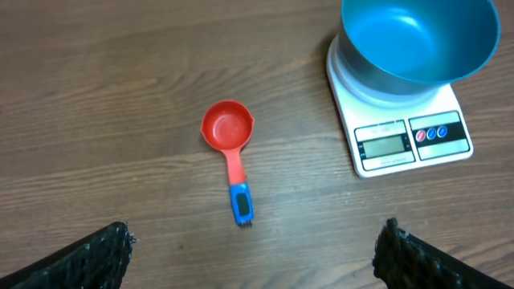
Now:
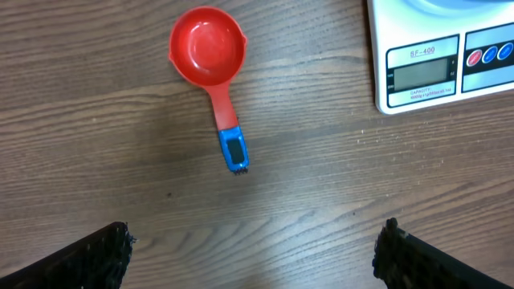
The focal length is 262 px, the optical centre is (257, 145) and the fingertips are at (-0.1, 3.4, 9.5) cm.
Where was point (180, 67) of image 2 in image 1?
[207, 138]
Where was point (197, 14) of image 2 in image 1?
[222, 105]
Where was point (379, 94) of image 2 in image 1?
[355, 160]
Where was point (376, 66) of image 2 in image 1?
[349, 141]
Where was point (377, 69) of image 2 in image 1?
[350, 142]
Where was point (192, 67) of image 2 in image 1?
[215, 138]
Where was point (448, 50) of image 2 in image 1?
[399, 129]
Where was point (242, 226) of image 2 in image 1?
[245, 286]
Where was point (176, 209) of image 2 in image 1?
[185, 263]
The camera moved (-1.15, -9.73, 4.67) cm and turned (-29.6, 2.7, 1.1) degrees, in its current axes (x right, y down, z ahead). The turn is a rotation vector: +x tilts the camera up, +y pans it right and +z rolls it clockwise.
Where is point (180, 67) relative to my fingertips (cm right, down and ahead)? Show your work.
Same point in image 1: (207, 138)
Lens distortion: small
With the camera's turn undone = (207, 138) rotated by (29.6, -2.7, -1.1) degrees = (183, -13)
Disparity in y = -13 − 67 = -80 px
Pixels from centre = -13 − 145 = -158 px
Depth = (focal length × move down − pixels from centre × move ahead) / disparity = (262 × (-9.73) − (-158) × 4.67) / (-80) = (-2549.26 − (-737.86)) / (-80) = -1811.4 / (-80) = 22.6 cm
Right of the camera = (x − centre x) × depth / focal length = (180 − 257) × 22.6 / 262 = -6.6 cm
Down from the camera = (y − centre y) × depth / focal length = (67 − 145) × 22.6 / 262 = -6.7 cm
From the fingertips = (right, down, depth) − fingertips = (-6.6, -6.7, 22.6) − (-0.1, 3.4, 9.5) = (-6.5, -10.1, 13.1) cm
Would closing now pinch that exact spot? no
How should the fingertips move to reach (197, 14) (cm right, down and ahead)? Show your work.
Same point in image 1: (222, 105)
Lens distortion: small
With the camera's turn undone = (222, 105) rotated by (29.6, -2.7, -1.1) degrees = (196, -62)
Disparity in y = -62 − 14 = -76 px
Pixels from centre = -62 − 145 = -207 px
Depth = (focal length × move down − pixels from centre × move ahead) / disparity = (262 × (-9.73) − (-207) × 4.67) / (-76) = (-2549.26 − (-966.69)) / (-76) = -1582.57 / (-76) = 20.8 cm
Right of the camera = (x − centre x) × depth / focal length = (197 − 257) × 20.8 / 262 = -4.8 cm
Down from the camera = (y − centre y) × depth / focal length = (14 − 145) × 20.8 / 262 = -10.4 cm
From the fingertips = (right, down, depth) − fingertips = (-4.8, -10.4, 20.8) − (-0.1, 3.4, 9.5) = (-4.7, -13.8, 11.3) cm
Would closing now pinch that exact spot? no
